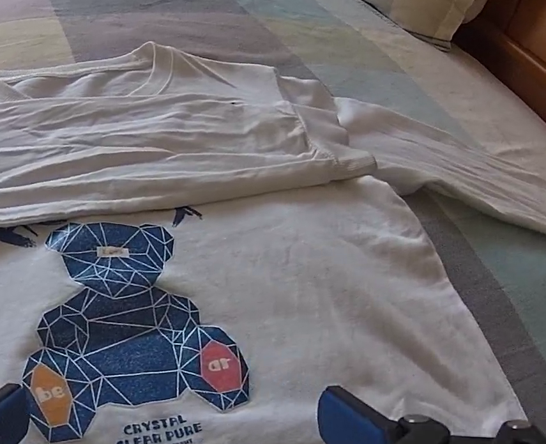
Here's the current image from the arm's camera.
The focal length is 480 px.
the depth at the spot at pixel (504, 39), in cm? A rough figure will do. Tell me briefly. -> The spot at pixel (504, 39) has a depth from the camera of 77 cm.
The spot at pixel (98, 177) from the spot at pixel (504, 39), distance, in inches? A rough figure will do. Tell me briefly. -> Going straight from the spot at pixel (98, 177) to the spot at pixel (504, 39) covers 32 in.
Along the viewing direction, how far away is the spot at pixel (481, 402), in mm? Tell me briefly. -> The distance between the lens and the spot at pixel (481, 402) is 249 mm.
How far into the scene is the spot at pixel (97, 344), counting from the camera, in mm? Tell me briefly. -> From the viewpoint of this photo, the spot at pixel (97, 344) is 202 mm away.
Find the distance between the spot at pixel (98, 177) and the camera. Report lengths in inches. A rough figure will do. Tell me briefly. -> In camera coordinates, the spot at pixel (98, 177) has a depth of 11 in.
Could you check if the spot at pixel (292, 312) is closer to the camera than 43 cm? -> Yes.
